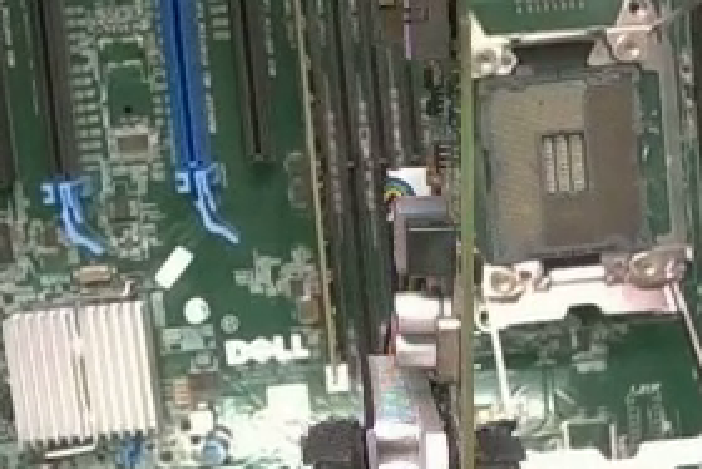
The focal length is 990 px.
Prompt: Would a gripper starting at the right edge of the image have less or more risk of hitting the silver heatsink than one at the left edge?
Response: less

Prompt: To move the silver heatsink closer to the middle of the picture, which way would it have to go, right or left?
Response: right

Prompt: Mirror this picture across its vertical midline: is the motherboard near (171, 154) now left or right of centre?
Response: right

Prompt: To retreat from the motherboard near (171, 154), should a gripper at the image's centre head right or left in the picture?
Response: right

